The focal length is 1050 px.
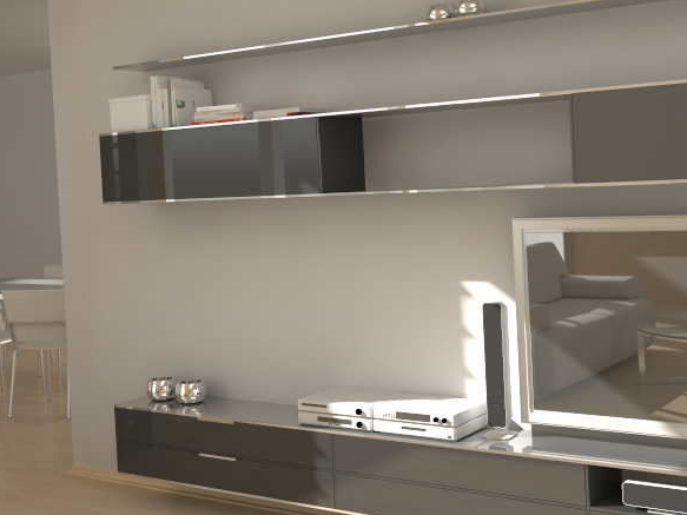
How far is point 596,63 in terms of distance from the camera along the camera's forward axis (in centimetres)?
357

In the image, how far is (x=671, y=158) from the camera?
10.4 feet

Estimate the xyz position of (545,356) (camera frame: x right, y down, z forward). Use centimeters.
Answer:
(71, 35, 369)

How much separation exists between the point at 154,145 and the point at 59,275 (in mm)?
4516

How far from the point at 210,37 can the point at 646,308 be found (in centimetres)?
225

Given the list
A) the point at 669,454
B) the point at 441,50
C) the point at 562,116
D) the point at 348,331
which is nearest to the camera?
the point at 669,454

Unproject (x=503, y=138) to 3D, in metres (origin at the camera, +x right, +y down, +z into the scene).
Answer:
(0.59, -0.44, 3.80)

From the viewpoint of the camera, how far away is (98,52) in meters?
4.98

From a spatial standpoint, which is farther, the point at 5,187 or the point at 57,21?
the point at 5,187

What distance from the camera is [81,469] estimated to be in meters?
5.28

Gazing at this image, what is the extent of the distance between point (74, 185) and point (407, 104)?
195 cm

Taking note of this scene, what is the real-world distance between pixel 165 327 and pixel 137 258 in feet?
1.17

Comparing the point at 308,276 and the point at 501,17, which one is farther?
the point at 308,276

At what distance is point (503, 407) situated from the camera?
3.75 meters

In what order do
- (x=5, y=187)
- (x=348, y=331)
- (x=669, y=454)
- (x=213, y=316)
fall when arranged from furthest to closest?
(x=5, y=187), (x=213, y=316), (x=348, y=331), (x=669, y=454)

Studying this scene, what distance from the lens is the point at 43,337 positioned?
262 inches

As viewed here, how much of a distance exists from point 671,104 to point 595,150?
0.91ft

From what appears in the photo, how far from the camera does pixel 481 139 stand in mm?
3854

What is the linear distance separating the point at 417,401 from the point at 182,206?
4.89 feet

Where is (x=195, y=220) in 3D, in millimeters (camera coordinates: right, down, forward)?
(-669, -166, 4712)

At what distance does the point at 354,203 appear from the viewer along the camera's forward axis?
4.21m

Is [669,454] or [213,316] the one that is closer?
[669,454]

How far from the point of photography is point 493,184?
12.6 ft
